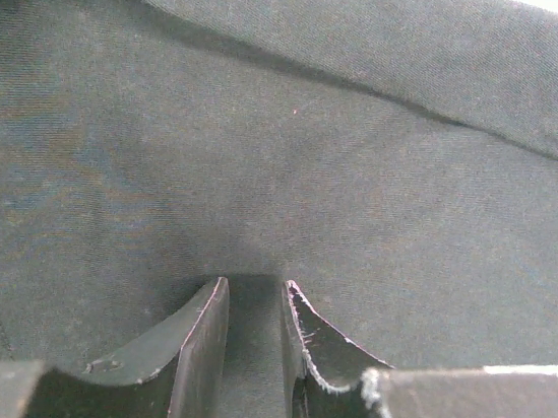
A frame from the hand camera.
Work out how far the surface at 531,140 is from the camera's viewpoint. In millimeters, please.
Its depth is about 184 millimeters.
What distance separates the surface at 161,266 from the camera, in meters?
It's 0.142 meters away.
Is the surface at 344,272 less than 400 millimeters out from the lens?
yes
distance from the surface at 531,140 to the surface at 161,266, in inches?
About 6.8 inches, straight-line.
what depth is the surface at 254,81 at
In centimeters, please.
It's roughly 14.3 centimeters from the lens.
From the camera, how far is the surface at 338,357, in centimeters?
Roughly 7.7 centimeters from the viewpoint.
